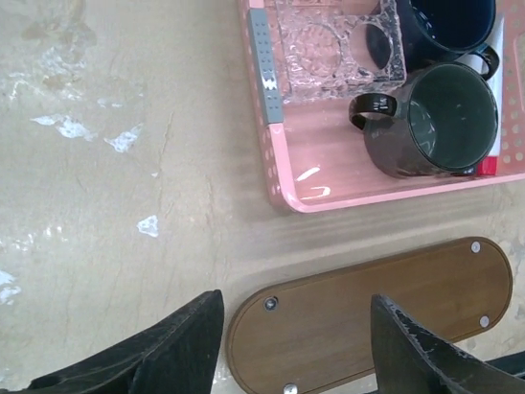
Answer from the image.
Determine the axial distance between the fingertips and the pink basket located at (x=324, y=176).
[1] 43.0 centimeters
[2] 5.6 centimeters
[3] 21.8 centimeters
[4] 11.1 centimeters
3
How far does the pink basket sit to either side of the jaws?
Right 1.4 centimeters
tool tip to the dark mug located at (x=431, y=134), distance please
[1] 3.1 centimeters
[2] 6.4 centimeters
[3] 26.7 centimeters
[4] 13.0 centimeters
3
